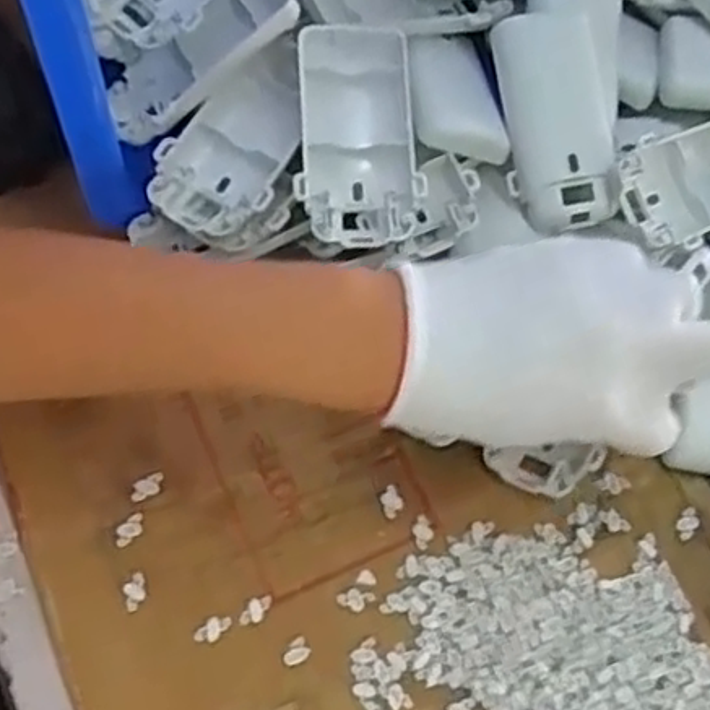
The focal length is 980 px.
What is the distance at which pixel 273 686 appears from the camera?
398mm

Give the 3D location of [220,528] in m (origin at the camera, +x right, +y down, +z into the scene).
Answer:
(-0.056, 0.073, 0.422)

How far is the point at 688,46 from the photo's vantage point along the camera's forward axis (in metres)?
0.443

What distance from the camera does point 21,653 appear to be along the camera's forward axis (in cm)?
40.4

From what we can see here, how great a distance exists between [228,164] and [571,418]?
7.16 inches

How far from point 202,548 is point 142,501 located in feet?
0.106

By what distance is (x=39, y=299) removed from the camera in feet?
1.139

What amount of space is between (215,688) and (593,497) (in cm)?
17.6

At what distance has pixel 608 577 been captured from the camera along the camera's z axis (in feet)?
1.355

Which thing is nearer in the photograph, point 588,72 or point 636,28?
point 588,72

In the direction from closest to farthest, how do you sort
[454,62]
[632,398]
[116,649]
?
[632,398]
[116,649]
[454,62]

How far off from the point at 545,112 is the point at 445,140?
47mm

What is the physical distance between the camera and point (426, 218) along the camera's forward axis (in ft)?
1.372

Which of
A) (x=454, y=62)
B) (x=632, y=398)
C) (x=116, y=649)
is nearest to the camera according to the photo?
(x=632, y=398)

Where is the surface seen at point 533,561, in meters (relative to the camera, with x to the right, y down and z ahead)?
(0.076, 0.087, 0.412)

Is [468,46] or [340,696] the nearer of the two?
[340,696]

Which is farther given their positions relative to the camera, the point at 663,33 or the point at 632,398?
the point at 663,33

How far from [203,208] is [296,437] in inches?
4.22

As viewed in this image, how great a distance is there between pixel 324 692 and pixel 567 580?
0.360 ft

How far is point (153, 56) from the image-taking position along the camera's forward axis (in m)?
0.437

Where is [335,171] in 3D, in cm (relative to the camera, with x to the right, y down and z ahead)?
(-0.8, -7.6, 40.7)

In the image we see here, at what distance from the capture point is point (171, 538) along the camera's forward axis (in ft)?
1.372

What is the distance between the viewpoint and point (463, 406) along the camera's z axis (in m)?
0.358
